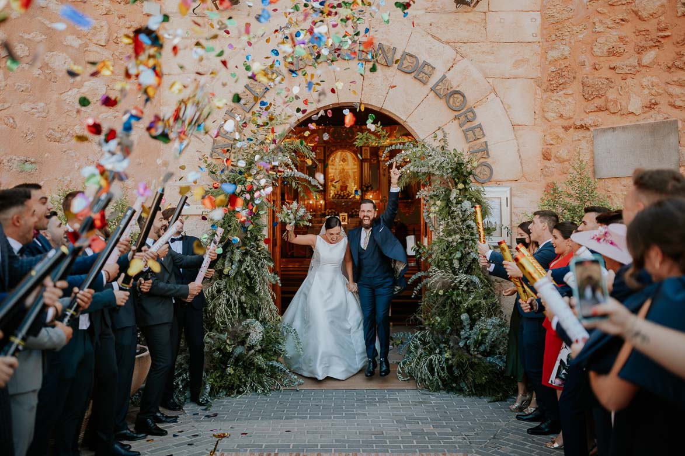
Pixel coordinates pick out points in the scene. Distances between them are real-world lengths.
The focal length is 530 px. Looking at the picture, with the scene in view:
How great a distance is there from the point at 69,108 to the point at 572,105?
6.39 m

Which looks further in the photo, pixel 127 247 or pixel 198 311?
pixel 198 311

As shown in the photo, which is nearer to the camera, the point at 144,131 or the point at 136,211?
the point at 136,211

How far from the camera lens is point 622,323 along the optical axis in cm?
163

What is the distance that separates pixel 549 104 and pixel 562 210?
61.4 inches

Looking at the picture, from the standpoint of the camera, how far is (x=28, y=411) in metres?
2.72

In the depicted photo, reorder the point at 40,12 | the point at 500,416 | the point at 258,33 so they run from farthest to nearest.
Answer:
the point at 40,12 > the point at 500,416 > the point at 258,33

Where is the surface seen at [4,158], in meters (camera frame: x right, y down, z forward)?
(-3.99, -0.82, 6.20)

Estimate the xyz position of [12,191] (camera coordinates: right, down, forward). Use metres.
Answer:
(-1.81, -0.20, 2.88)

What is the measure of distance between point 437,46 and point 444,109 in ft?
2.82

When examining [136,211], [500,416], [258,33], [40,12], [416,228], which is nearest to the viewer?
[136,211]

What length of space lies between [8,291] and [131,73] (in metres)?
1.28

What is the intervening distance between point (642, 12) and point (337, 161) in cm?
1129

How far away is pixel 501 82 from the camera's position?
6.95 m

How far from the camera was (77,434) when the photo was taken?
392 centimetres

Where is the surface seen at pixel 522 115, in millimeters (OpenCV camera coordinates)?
(2372, -1483, 6926)

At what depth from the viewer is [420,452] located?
4254 mm

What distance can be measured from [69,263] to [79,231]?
0.66ft

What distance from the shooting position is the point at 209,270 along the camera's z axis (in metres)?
5.53

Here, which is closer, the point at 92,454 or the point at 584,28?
the point at 92,454

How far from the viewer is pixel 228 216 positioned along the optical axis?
238 inches

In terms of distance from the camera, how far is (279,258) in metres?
7.80

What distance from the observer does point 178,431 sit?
473cm
